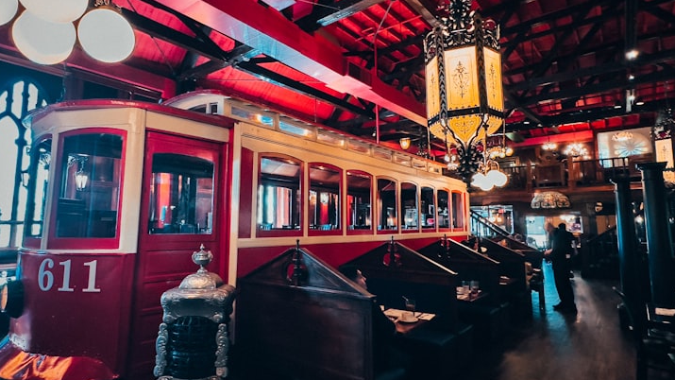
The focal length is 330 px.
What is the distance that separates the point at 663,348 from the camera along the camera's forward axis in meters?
3.68

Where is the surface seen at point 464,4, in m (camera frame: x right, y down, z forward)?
(1.32, -1.97, 3.72)

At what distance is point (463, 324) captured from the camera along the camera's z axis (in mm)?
4616

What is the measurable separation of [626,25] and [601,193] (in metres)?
12.2

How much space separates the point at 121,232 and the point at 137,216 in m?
0.20

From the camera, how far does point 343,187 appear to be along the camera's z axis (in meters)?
5.57

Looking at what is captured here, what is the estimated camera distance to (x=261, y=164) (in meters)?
4.60

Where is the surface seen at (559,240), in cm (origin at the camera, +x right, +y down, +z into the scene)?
(470, 110, 754)

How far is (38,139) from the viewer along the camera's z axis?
350 cm

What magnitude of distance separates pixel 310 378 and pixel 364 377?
61 cm

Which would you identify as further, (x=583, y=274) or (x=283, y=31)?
(x=583, y=274)

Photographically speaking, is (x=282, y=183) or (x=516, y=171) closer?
(x=282, y=183)

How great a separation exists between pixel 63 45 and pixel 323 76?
3.91m

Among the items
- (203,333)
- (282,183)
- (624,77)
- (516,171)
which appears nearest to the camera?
(203,333)

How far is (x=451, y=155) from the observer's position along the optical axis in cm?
594

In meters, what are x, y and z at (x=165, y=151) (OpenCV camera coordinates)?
(-1.84, -0.40, 3.43)

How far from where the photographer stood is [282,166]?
17.0ft

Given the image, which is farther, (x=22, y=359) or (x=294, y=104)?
(x=294, y=104)

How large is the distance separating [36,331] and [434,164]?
8370 millimetres

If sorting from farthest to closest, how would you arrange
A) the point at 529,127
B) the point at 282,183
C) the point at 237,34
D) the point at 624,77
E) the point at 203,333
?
the point at 529,127
the point at 624,77
the point at 282,183
the point at 237,34
the point at 203,333

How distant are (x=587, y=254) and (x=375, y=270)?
38.6 ft

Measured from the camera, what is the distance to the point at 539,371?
4328 millimetres

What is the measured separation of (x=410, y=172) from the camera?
7564 millimetres
